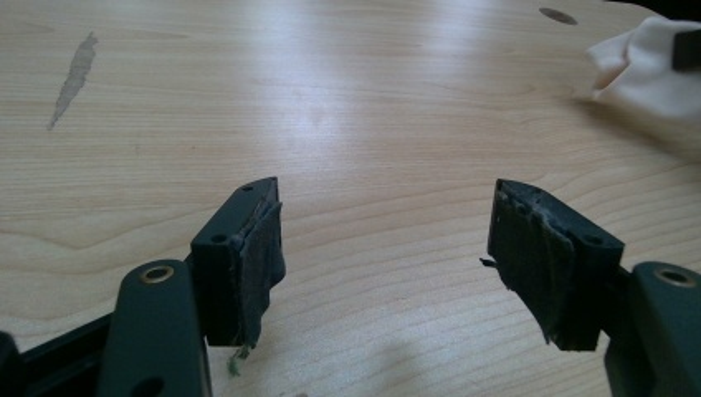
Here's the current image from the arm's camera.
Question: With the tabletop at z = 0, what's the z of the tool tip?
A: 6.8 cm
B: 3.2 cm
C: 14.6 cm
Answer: B

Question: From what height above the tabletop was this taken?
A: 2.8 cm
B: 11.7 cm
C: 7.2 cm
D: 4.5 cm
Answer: B

